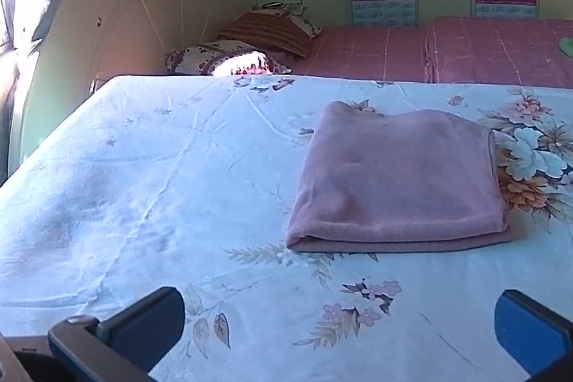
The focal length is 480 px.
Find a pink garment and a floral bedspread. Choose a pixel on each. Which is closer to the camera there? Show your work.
Pink garment: at (413, 180), depth ≈ 57.5 cm
Floral bedspread: at (170, 180), depth ≈ 65.2 cm
Compare the depths: 57.5 < 65.2
Closer to the camera: pink garment
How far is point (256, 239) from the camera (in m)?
0.55
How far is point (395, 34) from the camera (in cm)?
224.6
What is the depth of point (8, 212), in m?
0.55
